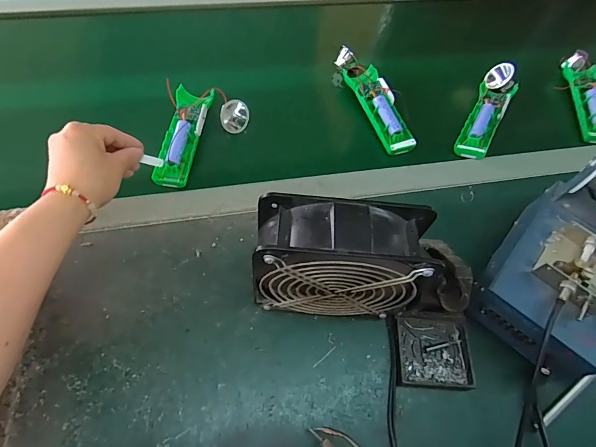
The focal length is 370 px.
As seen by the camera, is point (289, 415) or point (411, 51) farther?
point (411, 51)

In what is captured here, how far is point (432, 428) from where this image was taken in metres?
0.358

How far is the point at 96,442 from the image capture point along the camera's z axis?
1.065 feet

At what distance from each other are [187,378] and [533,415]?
0.328 m

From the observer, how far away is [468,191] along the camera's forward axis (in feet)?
1.552

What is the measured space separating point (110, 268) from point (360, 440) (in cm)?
30.6

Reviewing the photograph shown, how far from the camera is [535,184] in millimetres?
449

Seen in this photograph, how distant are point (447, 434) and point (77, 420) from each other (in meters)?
0.339

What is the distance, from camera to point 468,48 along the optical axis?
0.714m

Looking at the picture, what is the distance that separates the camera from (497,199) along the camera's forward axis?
45.9 centimetres

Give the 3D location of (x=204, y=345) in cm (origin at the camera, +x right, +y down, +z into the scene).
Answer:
(-9.4, 12.3, 37.3)

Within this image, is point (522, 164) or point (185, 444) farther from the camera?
point (522, 164)

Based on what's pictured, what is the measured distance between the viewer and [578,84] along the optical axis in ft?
1.733

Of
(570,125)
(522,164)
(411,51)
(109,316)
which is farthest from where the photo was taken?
(411,51)

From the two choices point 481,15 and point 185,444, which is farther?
point 481,15

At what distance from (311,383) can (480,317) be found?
7.25 inches

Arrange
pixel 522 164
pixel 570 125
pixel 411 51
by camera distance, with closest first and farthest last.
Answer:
pixel 522 164, pixel 570 125, pixel 411 51

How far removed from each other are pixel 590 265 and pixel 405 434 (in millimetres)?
230

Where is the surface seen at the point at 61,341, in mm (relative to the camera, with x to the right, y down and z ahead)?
(-233, 116, 362)

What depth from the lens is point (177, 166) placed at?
458 millimetres

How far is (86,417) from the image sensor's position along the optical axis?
332 millimetres

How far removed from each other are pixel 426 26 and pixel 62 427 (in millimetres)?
783

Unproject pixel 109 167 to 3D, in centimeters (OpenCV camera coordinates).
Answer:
(-17.5, -5.1, 34.2)
